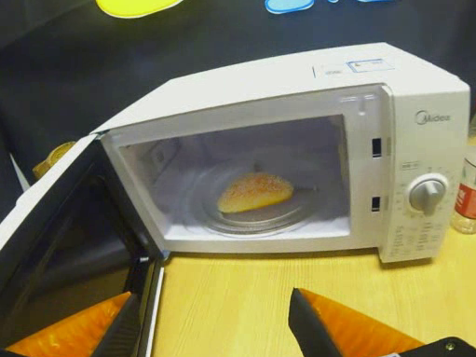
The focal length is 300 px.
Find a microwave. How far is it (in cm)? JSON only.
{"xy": [343, 119], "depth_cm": 25.5}
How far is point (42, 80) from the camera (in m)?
0.720
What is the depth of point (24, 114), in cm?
75.0
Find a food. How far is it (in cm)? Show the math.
Position in the image: (260, 189)
Edges: (218, 199), (289, 182)
Apparent size = sqrt((289 - 218)^2 + (199 - 182)^2) = 73 px
Physical size: about 10.8 cm
Distance = focal length * physical size / apparent size = 300 * 10.8 / 73 = 44.4 cm
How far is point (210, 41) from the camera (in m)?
0.624
